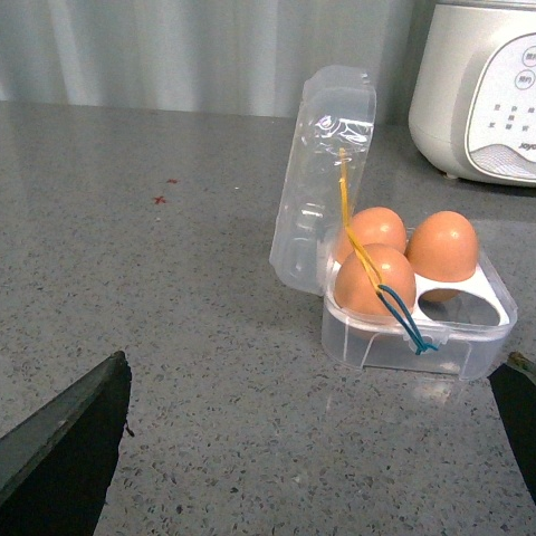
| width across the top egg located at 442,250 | 38 mm |
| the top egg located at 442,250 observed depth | 249 mm |
